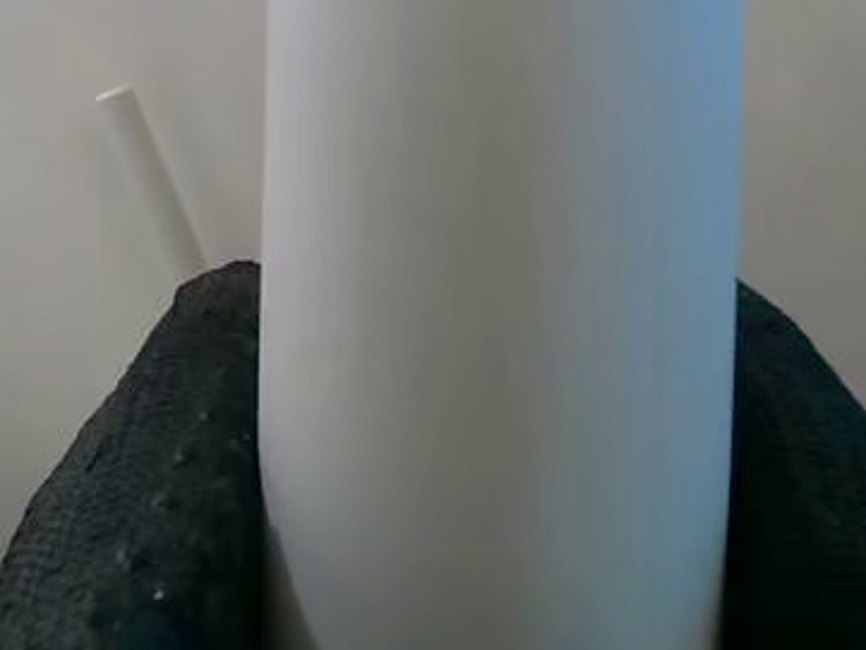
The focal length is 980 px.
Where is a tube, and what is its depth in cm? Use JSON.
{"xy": [507, 202], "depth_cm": 5.7}
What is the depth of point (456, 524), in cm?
5.8
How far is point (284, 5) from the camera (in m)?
0.065
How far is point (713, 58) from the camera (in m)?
0.062
